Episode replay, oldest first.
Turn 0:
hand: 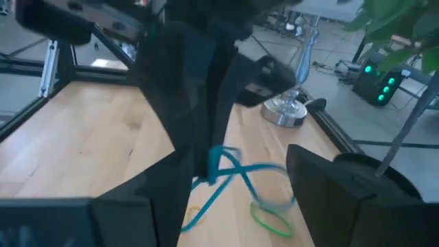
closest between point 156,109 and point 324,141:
point 156,109
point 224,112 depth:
13.7cm
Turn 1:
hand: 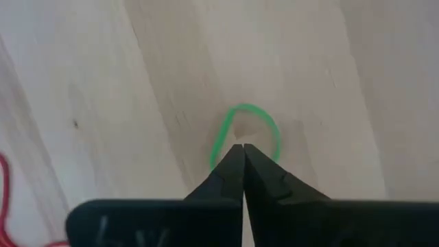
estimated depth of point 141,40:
15.8cm
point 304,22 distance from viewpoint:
15.3cm
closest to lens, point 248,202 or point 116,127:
point 248,202
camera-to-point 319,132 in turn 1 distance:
15.9cm
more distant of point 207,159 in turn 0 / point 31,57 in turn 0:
point 31,57 in turn 0
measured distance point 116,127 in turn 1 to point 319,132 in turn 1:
14.8cm
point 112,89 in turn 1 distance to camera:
16.2cm
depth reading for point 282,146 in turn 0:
53.3cm
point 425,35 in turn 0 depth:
19.7cm
